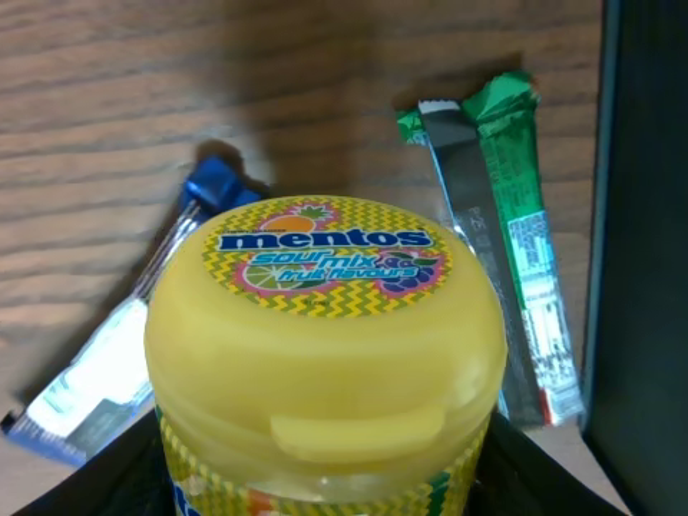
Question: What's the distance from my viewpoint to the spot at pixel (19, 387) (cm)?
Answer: The depth is 18.2 cm.

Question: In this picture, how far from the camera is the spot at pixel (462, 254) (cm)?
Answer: Looks like 7.9 cm.

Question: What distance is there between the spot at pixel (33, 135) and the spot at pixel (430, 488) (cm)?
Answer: Just about 15.1 cm.

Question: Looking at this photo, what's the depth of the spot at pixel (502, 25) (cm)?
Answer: Depth: 13.6 cm.

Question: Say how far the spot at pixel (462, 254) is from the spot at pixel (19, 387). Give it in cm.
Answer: They're about 19.2 cm apart.

